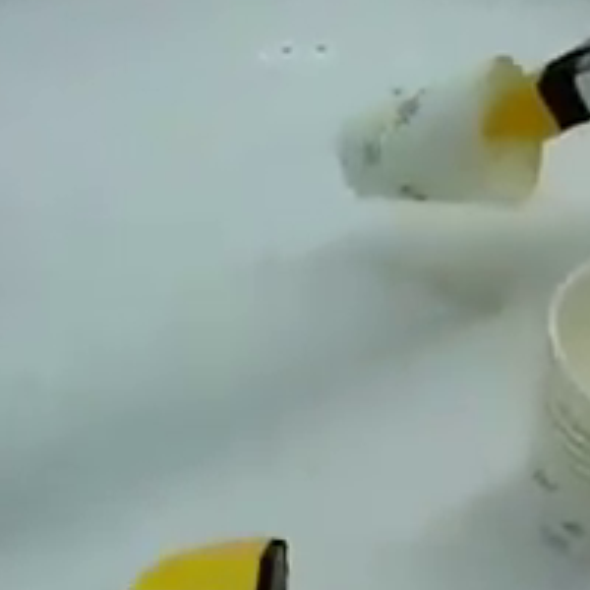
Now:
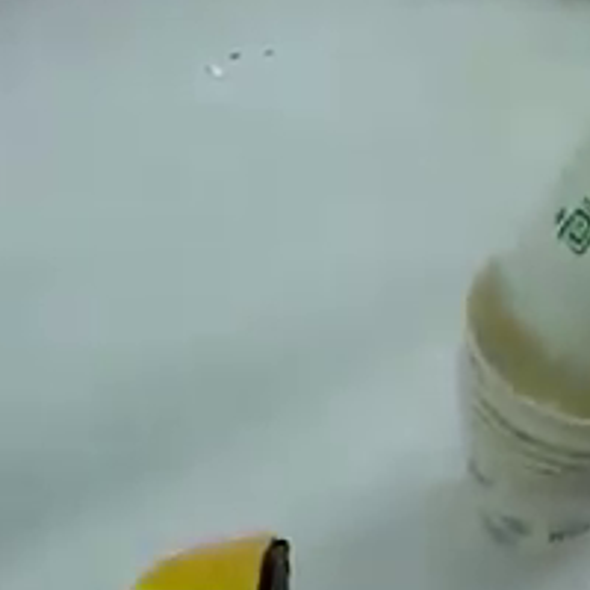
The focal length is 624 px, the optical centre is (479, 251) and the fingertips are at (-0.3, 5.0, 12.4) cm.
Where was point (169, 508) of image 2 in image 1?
[201, 503]
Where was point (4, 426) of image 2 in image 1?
[33, 412]
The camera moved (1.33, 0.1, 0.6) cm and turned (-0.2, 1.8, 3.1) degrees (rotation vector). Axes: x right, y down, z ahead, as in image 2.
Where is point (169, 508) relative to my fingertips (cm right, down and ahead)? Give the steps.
Same point in image 1: (201, 503)
Lens distortion: too large to triangulate
Estimated depth ≈ 22.4 cm
Right of the camera ≈ -13.1 cm
Down from the camera ≈ 10.9 cm
From the fingertips = (right, down, depth) - fingertips = (-13.1, 10.9, 22.4) - (-0.3, 5.0, 12.4) = (-12.8, 5.9, 10.0) cm
Between the fingers? no
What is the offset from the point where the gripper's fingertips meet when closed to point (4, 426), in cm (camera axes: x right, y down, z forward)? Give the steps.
Same point in image 1: (33, 412)
Lens distortion: too large to triangulate
Estimated depth ≈ 23.3 cm
Right of the camera ≈ -23.5 cm
Down from the camera ≈ 8.6 cm
From the fingertips = (right, down, depth) - fingertips = (-23.5, 8.6, 23.3) - (-0.3, 5.0, 12.4) = (-23.2, 3.6, 10.9) cm
Between the fingers? no
